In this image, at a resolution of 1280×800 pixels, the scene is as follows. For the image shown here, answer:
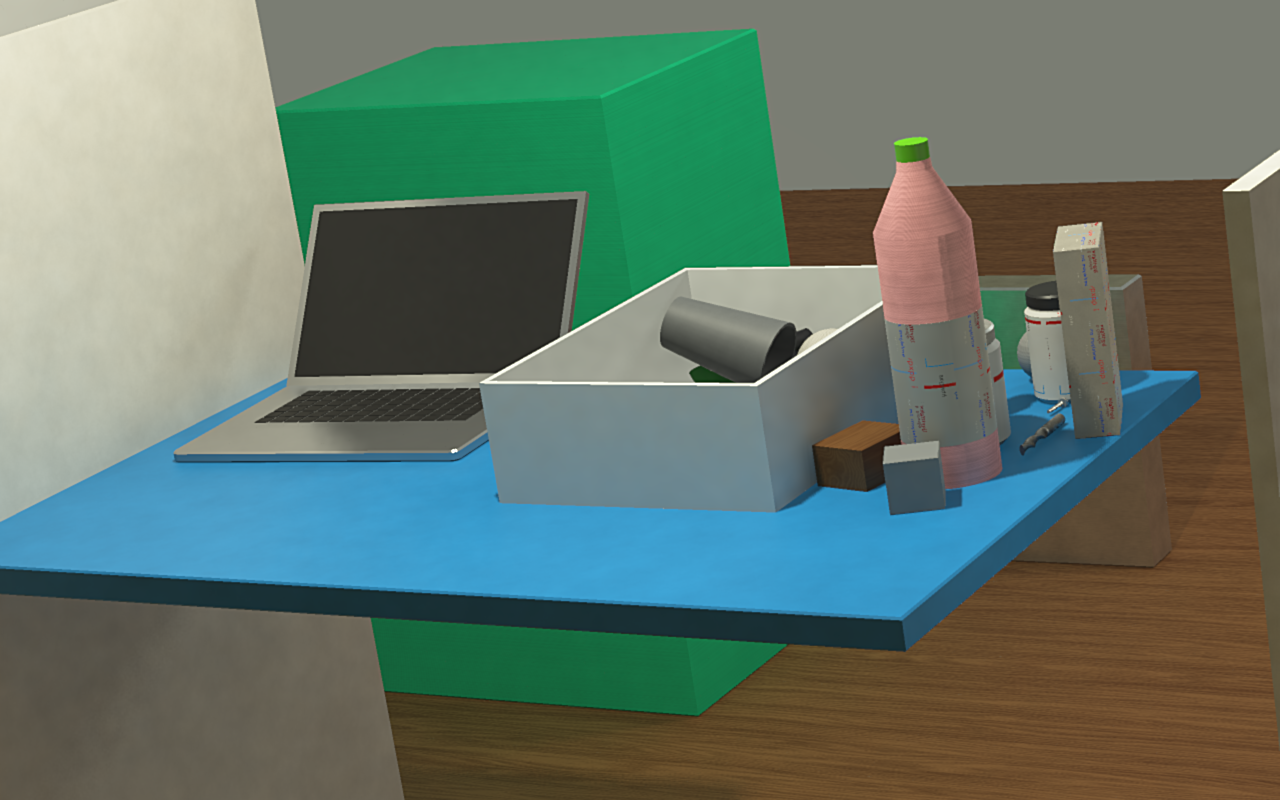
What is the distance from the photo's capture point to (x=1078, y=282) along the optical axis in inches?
109.16

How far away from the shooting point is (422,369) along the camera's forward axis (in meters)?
3.334

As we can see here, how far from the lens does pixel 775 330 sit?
2.817 m

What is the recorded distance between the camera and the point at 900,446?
2.712 metres

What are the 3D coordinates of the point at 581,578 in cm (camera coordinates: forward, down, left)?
(264.9, 15.6, 5.1)

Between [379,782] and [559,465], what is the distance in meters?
0.930

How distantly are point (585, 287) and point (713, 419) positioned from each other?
1.760m

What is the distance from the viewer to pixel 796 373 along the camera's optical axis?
2774mm

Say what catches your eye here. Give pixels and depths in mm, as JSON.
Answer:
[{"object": "laptop", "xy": [410, 327], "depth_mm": 3357}]

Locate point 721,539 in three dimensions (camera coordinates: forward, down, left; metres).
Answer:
(2.693, 0.124, -0.072)

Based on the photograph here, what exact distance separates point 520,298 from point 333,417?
24.2 cm

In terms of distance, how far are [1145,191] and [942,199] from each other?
195.80 inches

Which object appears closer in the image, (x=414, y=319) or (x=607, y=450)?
(x=607, y=450)

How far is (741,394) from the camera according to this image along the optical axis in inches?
107.19

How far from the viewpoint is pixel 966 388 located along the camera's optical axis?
2710mm

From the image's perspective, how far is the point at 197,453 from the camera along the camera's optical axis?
3.197 meters

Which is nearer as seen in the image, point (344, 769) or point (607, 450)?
point (607, 450)

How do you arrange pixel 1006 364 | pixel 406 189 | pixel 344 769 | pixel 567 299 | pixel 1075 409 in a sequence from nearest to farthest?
pixel 1075 409 → pixel 567 299 → pixel 344 769 → pixel 406 189 → pixel 1006 364
